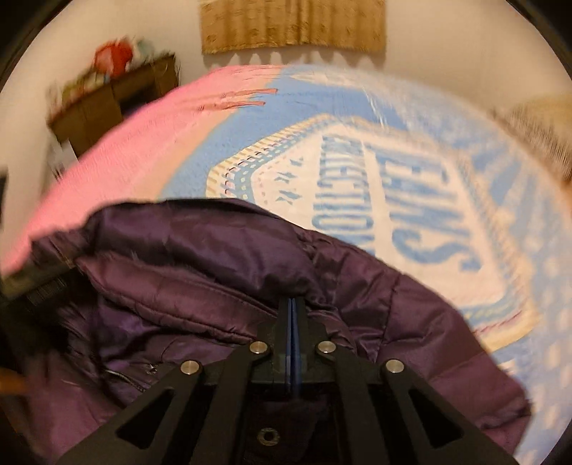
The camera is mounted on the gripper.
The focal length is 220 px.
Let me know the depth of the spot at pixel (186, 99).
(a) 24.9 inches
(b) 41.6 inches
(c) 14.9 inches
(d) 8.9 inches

c

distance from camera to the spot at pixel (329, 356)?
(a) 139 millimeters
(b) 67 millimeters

b

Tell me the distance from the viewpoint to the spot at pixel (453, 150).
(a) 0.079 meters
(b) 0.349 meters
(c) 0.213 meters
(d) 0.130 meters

c

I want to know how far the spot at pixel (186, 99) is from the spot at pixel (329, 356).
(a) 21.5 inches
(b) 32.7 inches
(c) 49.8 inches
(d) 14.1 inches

a

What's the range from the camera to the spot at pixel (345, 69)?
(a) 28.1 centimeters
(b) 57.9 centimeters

b

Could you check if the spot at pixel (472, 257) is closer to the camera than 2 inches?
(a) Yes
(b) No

b

